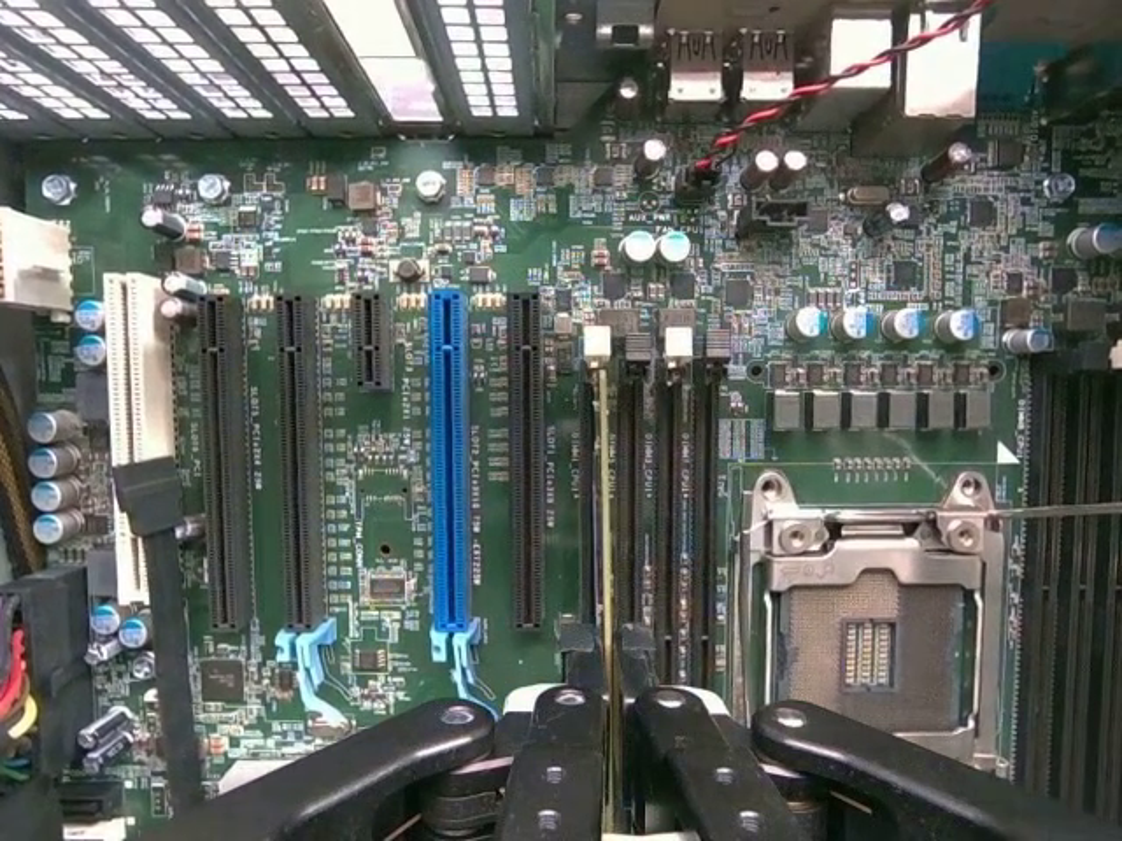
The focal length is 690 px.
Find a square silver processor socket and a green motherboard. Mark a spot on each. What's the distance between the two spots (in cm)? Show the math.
Square silver processor socket: pixel (870, 629), depth ≈ 19.4 cm
Green motherboard: pixel (405, 526), depth ≈ 19.4 cm
Difference in the image plane ≈ 13.4 cm
Depth difference = 19.4 - 19.4 = 0.0 cm
Distance = √(difference in the image plane² + depth difference²) = √(13.4² + 0.0²) = 13.4 cm
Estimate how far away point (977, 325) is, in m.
0.184
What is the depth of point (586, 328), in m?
0.173
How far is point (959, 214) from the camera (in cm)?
19.0
